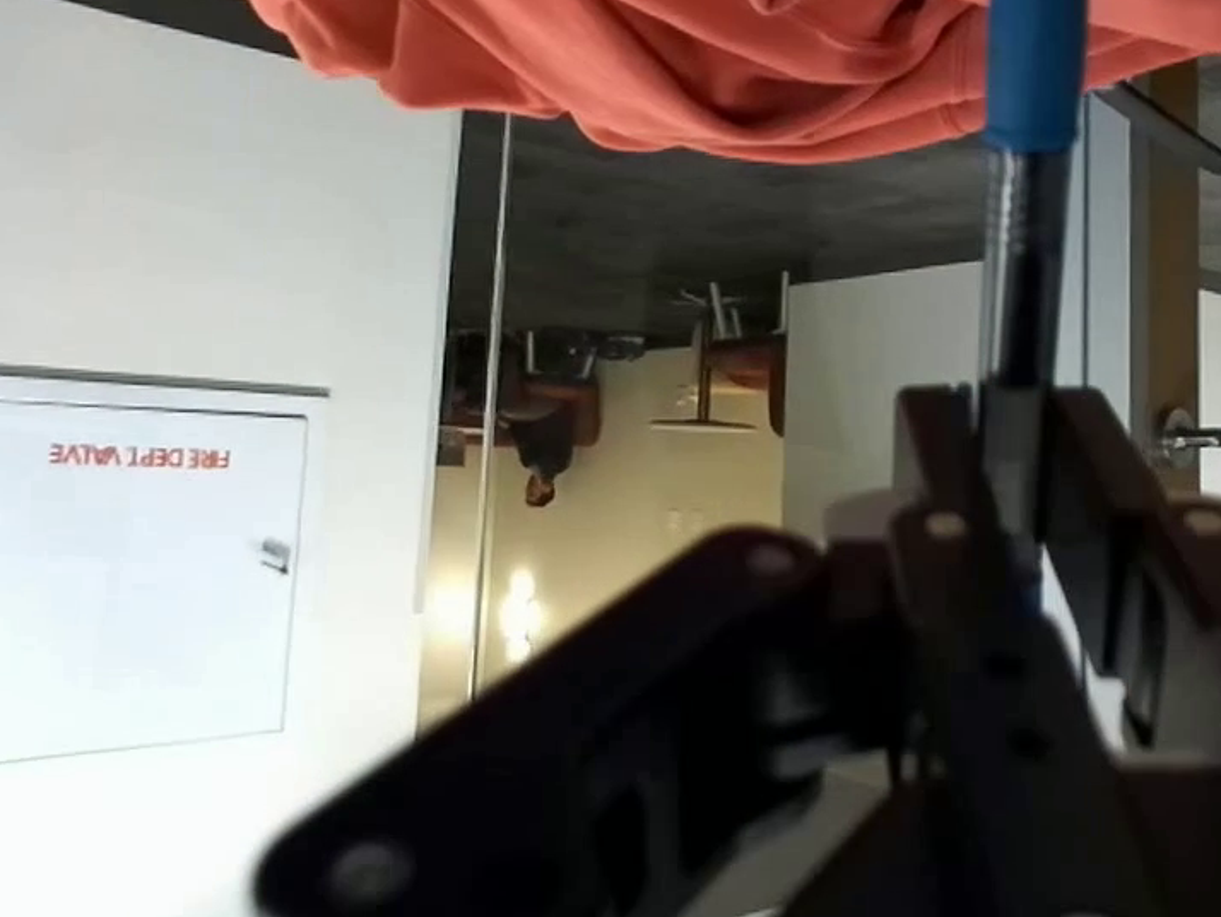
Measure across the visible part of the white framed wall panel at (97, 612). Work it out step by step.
True span ≈ 82.6 cm
Opposite edges: (83, 755), (122, 376)
Span in the image = √((122 - 83)² + (755 - 376)²) = 381 px
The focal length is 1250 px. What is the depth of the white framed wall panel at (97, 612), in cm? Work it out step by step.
Distance from the camera = focal length × true span / span in the image = 1250 × 82.6 / 381 = 271.0 cm
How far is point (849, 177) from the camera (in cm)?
430.4
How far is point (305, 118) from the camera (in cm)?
312.6
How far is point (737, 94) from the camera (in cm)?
56.4
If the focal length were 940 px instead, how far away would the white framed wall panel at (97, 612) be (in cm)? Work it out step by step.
Distance from the camera = focal length × true span / span in the image = 940 × 82.6 / 381 = 203.8 cm
